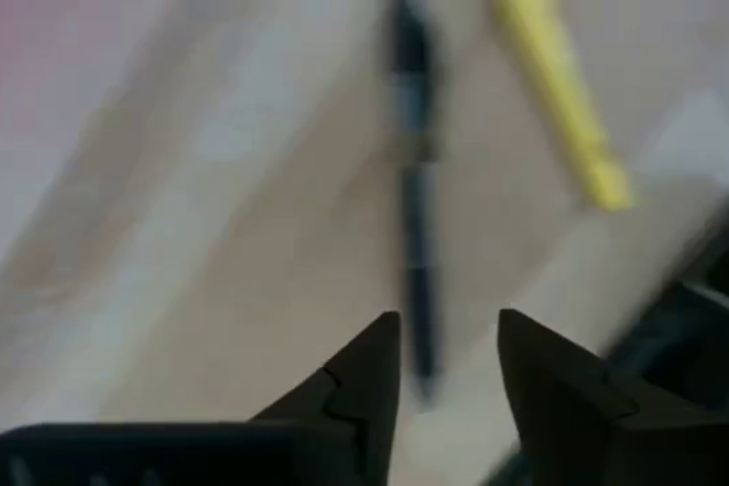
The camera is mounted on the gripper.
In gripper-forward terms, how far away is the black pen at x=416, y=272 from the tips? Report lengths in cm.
4 centimeters
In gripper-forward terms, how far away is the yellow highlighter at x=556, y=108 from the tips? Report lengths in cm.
5 centimeters
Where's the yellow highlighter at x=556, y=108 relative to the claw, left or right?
right
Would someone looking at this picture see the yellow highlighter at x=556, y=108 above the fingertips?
yes
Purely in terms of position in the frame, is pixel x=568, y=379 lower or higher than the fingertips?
lower
